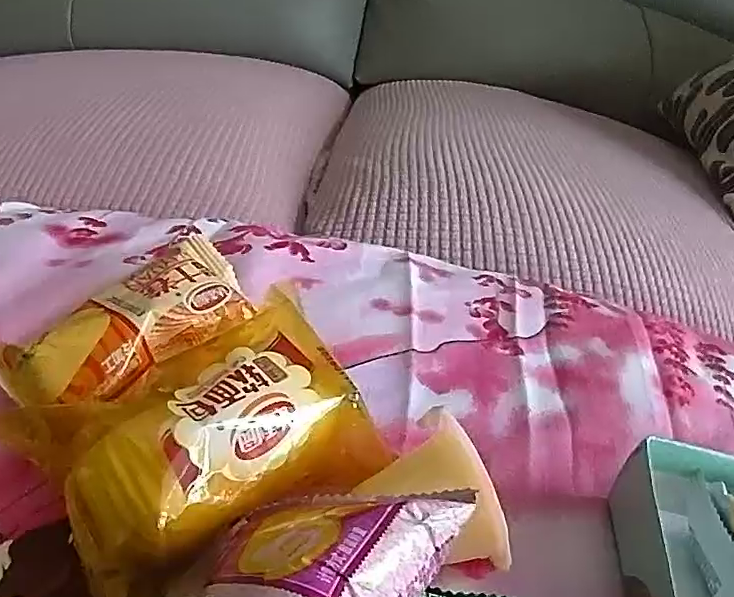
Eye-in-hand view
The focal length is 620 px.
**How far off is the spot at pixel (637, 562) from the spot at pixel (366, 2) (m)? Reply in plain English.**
They're about 0.859 m apart.

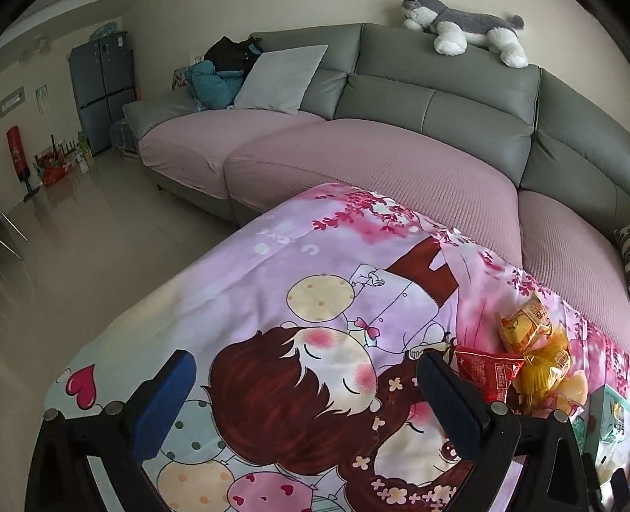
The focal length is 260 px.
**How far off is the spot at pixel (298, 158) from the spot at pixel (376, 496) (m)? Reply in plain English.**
They're about 0.626 m apart.

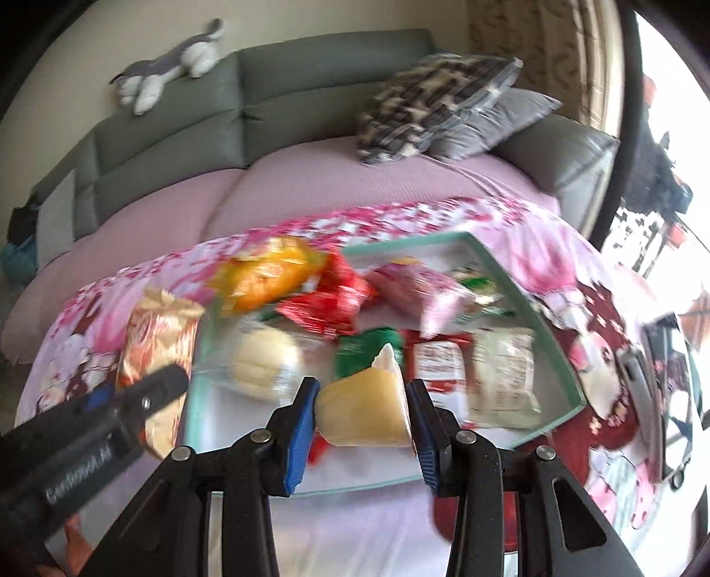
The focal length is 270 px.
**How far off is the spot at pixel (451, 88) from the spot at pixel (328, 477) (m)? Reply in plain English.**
They're about 0.625 m apart.

